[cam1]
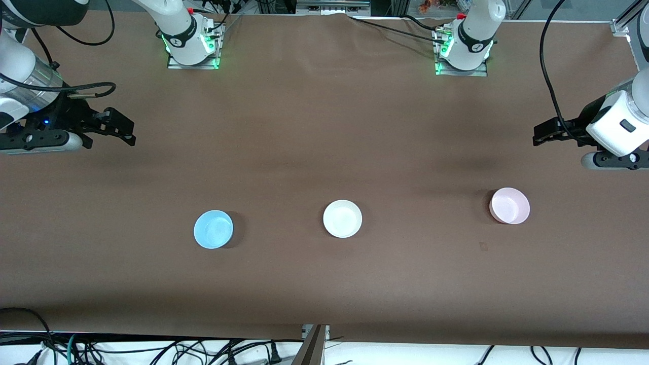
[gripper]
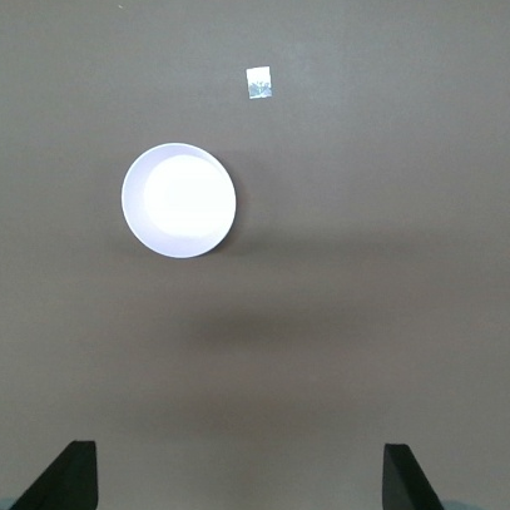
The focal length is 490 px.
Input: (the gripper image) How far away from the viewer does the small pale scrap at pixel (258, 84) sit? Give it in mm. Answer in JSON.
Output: {"answer_mm": 509}
